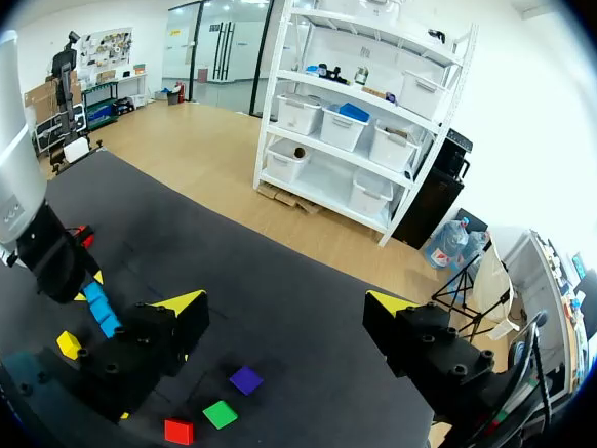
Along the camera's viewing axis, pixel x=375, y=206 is 147.5 cm out.
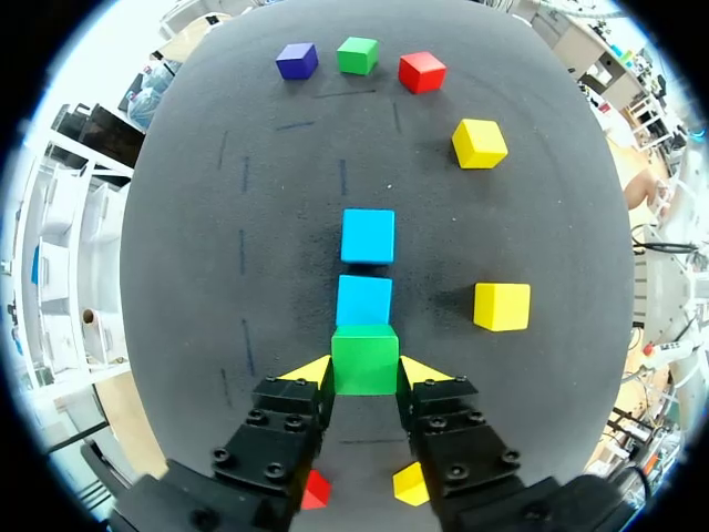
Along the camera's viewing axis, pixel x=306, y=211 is 16.4 cm out.
